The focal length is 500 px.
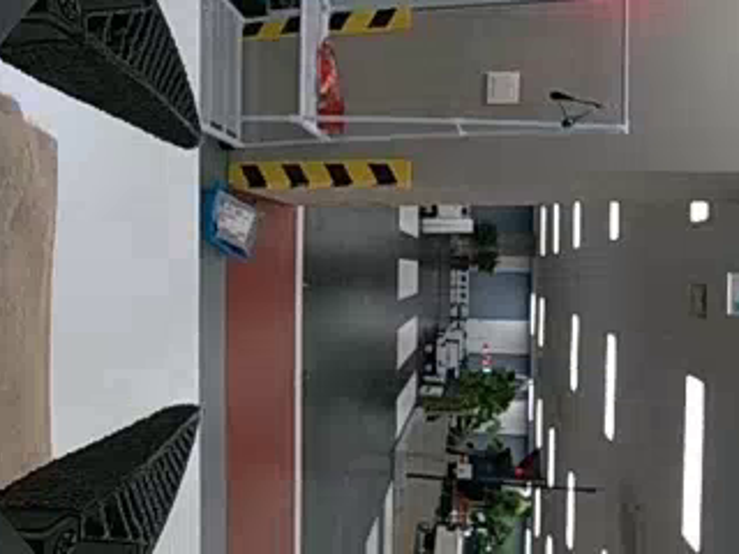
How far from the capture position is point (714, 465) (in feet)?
10.679

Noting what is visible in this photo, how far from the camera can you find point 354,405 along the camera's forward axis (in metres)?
4.580

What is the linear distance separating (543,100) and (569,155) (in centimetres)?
23.8

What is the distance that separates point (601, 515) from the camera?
6.250 m

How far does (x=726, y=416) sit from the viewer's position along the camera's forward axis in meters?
3.108

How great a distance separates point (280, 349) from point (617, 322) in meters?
4.465

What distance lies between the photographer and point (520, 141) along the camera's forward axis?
1.896 metres

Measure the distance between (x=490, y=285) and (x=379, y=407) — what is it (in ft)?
23.992

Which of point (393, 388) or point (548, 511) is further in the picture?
point (548, 511)

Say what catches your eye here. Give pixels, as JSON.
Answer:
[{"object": "towel", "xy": [15, 287]}]

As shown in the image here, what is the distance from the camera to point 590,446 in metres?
7.021

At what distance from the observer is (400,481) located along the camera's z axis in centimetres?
657.4

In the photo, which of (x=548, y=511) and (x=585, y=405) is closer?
(x=585, y=405)

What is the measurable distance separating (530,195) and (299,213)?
1426 mm

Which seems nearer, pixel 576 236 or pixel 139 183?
pixel 139 183

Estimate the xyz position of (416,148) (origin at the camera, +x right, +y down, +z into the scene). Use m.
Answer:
(0.191, -0.512, 1.988)

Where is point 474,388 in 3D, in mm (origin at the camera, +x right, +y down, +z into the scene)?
(1973, 2097, 9275)

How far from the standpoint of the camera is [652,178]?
1.930 m
